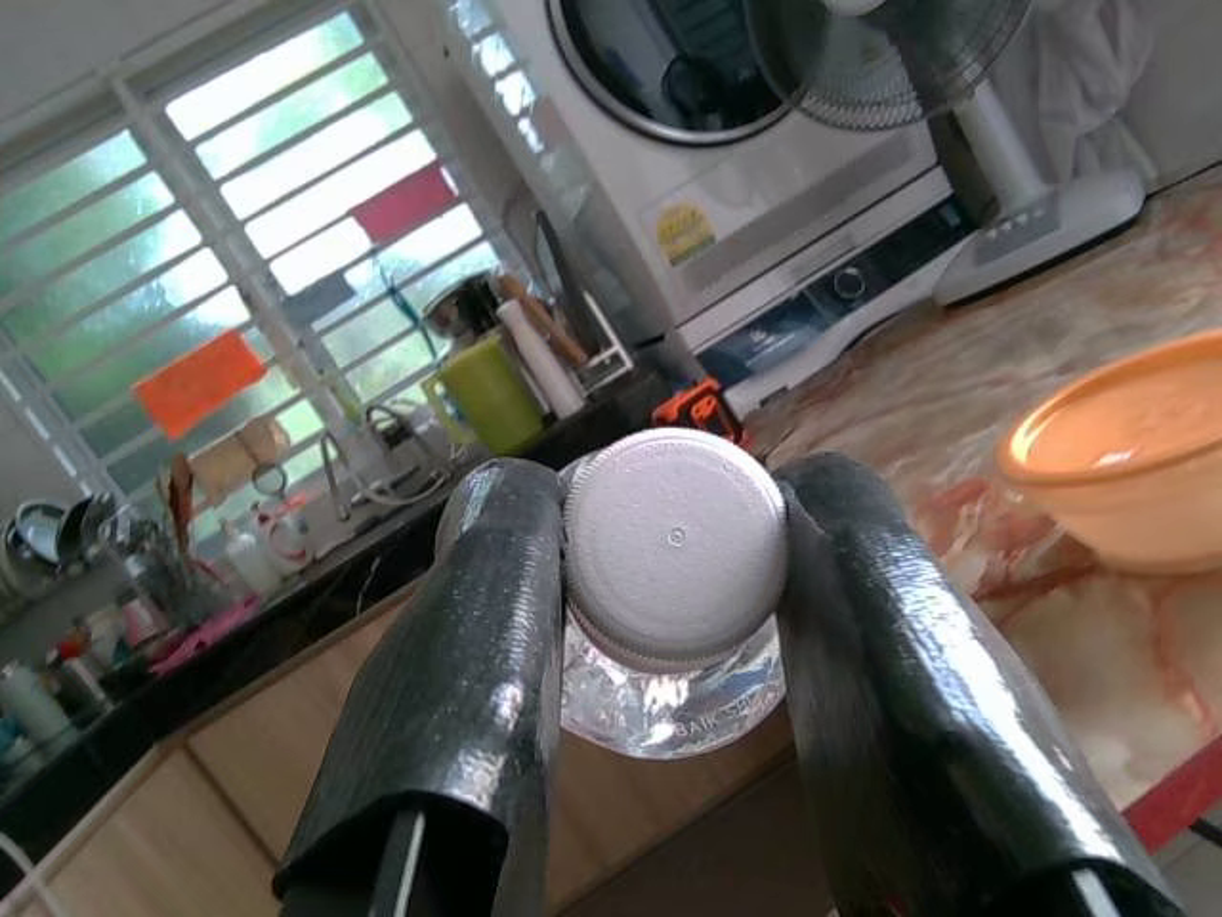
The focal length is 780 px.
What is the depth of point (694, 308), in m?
1.23
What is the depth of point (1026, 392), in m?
0.56
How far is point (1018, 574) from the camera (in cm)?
36.6
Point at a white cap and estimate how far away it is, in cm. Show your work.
Location: (676, 553)
Opposite edges: (675, 428), (675, 669)
Size in the image = 669 - 428 = 241 px
True size ≈ 2.9 cm
Depth = focal length · true size / size in the image = 780 · 2.9 / 241 = 9.4 cm
